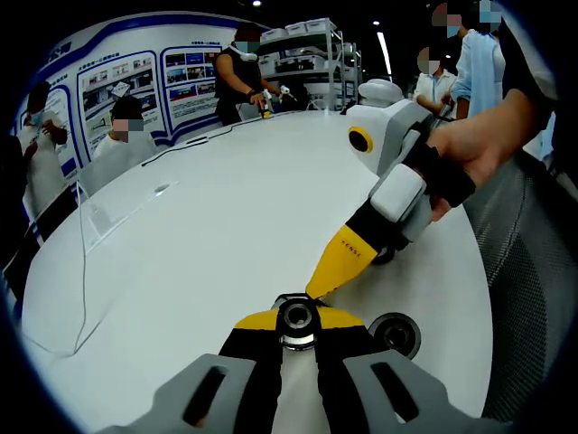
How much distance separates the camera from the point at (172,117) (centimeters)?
The point at (172,117) sits about 157.6 centimeters away.
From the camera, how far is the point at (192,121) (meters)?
Approximately 1.851 meters.
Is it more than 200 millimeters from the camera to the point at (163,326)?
Nope.
